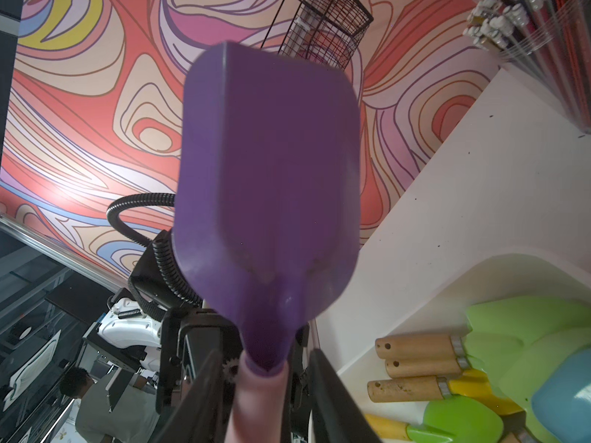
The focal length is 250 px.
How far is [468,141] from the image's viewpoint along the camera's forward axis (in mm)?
498

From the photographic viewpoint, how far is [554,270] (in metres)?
0.235

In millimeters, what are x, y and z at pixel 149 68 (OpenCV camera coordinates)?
(-338, -327, 529)

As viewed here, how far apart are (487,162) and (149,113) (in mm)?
684

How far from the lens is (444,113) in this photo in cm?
60.1

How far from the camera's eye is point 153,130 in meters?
0.572

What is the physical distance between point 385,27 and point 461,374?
1.915 feet

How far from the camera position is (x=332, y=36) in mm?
522

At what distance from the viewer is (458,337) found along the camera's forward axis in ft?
0.974

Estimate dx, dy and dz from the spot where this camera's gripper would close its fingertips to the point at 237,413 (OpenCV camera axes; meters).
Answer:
(-0.011, 0.020, 0.001)

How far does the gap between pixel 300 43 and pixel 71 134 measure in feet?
1.943

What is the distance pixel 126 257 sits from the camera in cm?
67.5

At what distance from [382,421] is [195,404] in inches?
14.36

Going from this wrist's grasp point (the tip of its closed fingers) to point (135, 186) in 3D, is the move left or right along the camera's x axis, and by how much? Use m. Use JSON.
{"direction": "left", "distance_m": 0.418}

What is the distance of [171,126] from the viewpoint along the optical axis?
1.877ft

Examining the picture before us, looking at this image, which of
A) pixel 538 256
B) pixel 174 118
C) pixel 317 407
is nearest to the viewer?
pixel 317 407

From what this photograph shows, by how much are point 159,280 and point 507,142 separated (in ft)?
1.697

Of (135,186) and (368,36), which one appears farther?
(135,186)

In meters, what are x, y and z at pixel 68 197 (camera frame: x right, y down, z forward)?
(-0.628, -0.062, 0.607)

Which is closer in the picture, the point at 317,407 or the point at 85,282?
the point at 317,407

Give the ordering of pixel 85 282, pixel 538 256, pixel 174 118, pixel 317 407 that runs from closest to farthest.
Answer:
pixel 317 407 < pixel 538 256 < pixel 174 118 < pixel 85 282

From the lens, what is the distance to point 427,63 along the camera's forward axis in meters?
0.567

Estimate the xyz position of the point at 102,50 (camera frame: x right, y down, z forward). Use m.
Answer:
(-0.439, -0.362, 0.508)

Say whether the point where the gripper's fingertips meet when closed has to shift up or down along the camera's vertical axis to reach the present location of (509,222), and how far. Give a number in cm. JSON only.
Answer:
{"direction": "up", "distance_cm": 4.9}

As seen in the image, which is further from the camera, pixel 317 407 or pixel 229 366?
pixel 229 366

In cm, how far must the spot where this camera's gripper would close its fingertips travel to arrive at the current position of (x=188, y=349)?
7.8

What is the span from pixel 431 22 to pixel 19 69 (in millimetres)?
925
